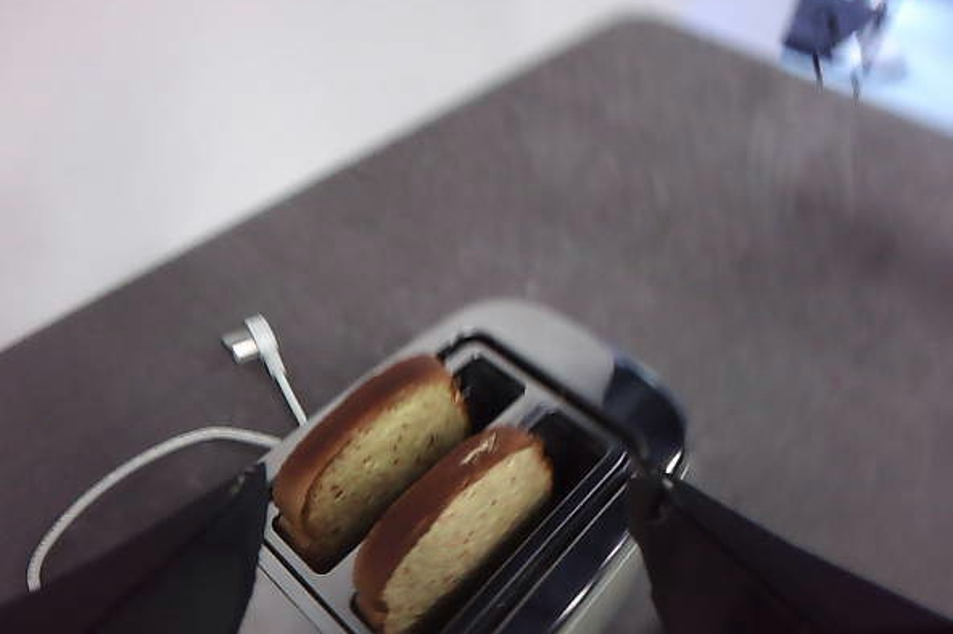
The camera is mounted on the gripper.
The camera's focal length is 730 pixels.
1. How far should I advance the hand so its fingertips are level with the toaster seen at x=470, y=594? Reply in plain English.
Ignoring sideways offset, the toaster seen at x=470, y=594 is ahead of the fingertips along the gripper's pointing direction by 0.132 m.
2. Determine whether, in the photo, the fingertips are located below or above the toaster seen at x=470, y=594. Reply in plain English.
In the photo, the fingertips are above the toaster seen at x=470, y=594.
